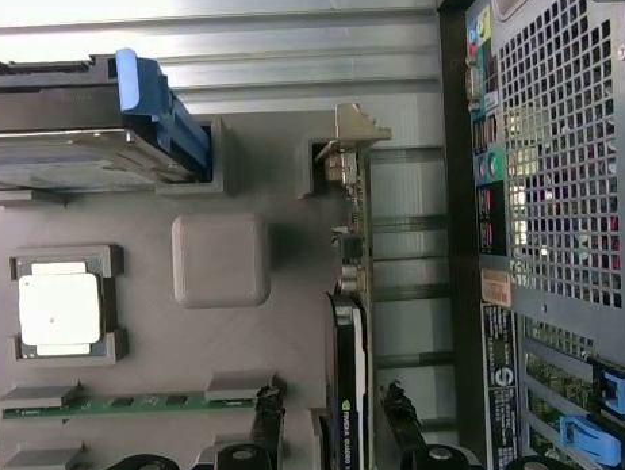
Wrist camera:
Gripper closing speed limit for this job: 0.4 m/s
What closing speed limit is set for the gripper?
0.4 m/s

Estimate depth: pixel (553, 146). Answer in a sentence.
Measured from the camera, pixel (553, 146) is 20.2 centimetres away.

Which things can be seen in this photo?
A graphics card, a processor, a green memory stick, a drive with a blue part, grey holders, a computer case and the gripper's fingers.

what depth is the grey holder @ (236, 383) at
Answer in a sentence.
In camera coordinates, the grey holder @ (236, 383) has a depth of 28.0 centimetres.

How distant is the grey holder @ (236, 383) from pixel (553, 146)? Answer in a sentence.
The vector from pixel (553, 146) to the grey holder @ (236, 383) has a length of 19.0 centimetres.

Tell me which of the gpu @ (349, 381) and pixel (302, 90) is more distant from the lens. Answer in a sentence.
As for the gpu @ (349, 381) and pixel (302, 90), the farther away is pixel (302, 90).

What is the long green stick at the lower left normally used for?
Computer memory (RAM)

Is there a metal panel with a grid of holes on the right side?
Yes, a perforated metal panel is on the right.

